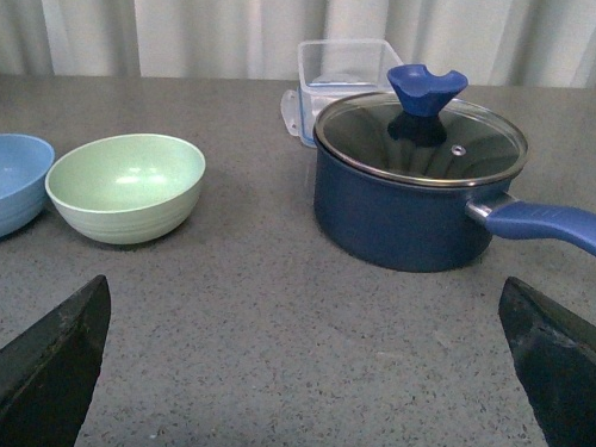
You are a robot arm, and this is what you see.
Prompt: Give the lateral move that would center the gripper on the round pale mint-green matte bowl seen at column 125, row 188. Answer in cm. Round it.
Response: 14 cm left

Prompt: What is the projected distance from the fingertips to the round pale mint-green matte bowl seen at column 125, row 188 along the approach direction, in cm? Round it.
Response: 32 cm

